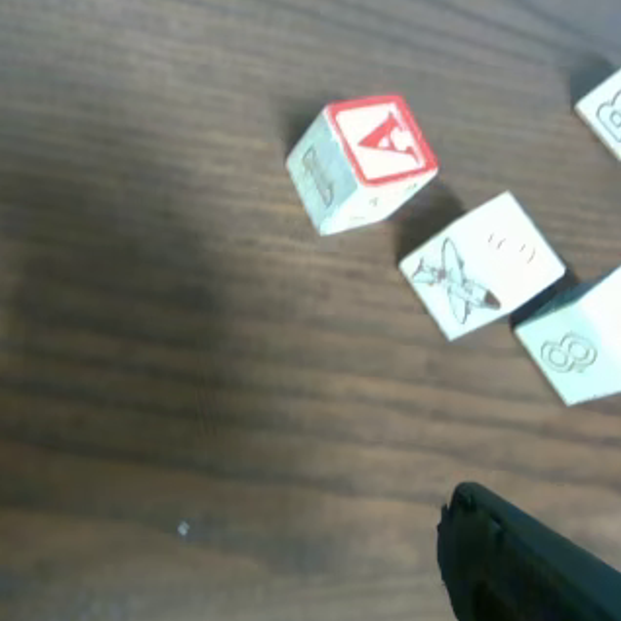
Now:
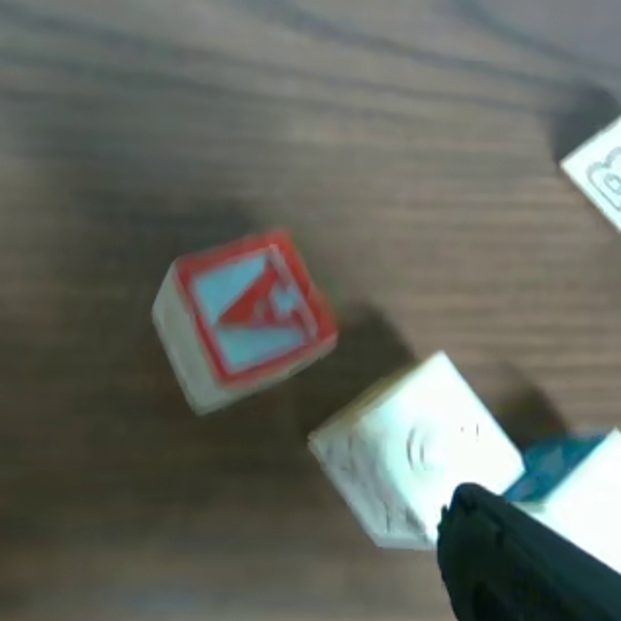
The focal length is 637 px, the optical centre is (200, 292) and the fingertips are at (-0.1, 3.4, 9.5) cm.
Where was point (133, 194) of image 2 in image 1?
[270, 81]
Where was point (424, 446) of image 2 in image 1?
[501, 243]
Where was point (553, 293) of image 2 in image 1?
[571, 195]
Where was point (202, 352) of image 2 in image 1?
[348, 162]
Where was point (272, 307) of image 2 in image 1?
[393, 142]
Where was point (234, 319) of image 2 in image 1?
[368, 145]
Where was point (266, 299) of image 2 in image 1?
[389, 137]
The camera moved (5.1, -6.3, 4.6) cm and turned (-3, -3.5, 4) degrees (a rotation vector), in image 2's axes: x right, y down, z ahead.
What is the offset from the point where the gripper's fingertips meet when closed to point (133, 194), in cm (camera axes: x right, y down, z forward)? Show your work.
In image 1: (270, 81)
Lens distortion: small
Without the rotation = (270, 81) rotated by (3, 3.5, -4) degrees = (295, 36)
Disparity in x = 295 - 133 = 162 px
Pixels from centre = 295 - 200 = 95 px
Depth = (focal length * move right - pixels from centre * move ahead) / disparity = (637 * 5.1 - 95 * 4.6) / 162 = (3248.7 - 437) / 162 = 2811.7 / 162 = 17.4 cm
Right of the camera = (x - centre x) * depth / focal length = (133 - 200) * 17.4 / 637 = -1.8 cm
Down from the camera = (y - centre y) * depth / focal length = (194 - 292) * 17.4 / 637 = -2.7 cm
Offset = (right, down, depth) - fingertips = (-1.8, -2.7, 17.4) - (-0.1, 3.4, 9.5) = (-1.7, -6.1, 7.9) cm
If I closed now, would that point be between the fingertips? no
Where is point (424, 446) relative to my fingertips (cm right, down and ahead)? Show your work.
In image 1: (501, 243)
Lens distortion: small
Without the rotation = (501, 243) rotated by (3, 3.5, -4) degrees = (547, 184)
Disparity in y = 184 - 446 = -262 px
Pixels from centre = 184 - 292 = -108 px
Depth = (focal length * move down - pixels from centre * move ahead) / disparity = (637 * (-6.3) - (-108) * 4.6) / (-262) = (-4013.1 - (-496.8)) / (-262) = -3516.3 / (-262) = 13.4 cm
Right of the camera = (x - centre x) * depth / focal length = (424 - 200) * 13.4 / 637 = 4.7 cm
Down from the camera = (y - centre y) * depth / focal length = (446 - 292) * 13.4 / 637 = 3.2 cm
Offset = (right, down, depth) - fingertips = (4.7, 3.2, 13.4) - (-0.1, 3.4, 9.5) = (4.8, -0.2, 3.9) cm
If I closed now, would that point be between the fingertips? no
